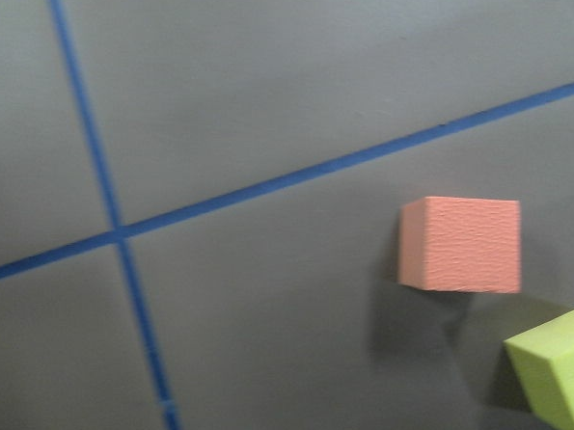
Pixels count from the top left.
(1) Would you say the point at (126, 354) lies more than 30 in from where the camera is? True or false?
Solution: false
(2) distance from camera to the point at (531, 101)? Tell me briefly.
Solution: 14.3 in from the camera.
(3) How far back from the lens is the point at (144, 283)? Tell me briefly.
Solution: 13.7 in.
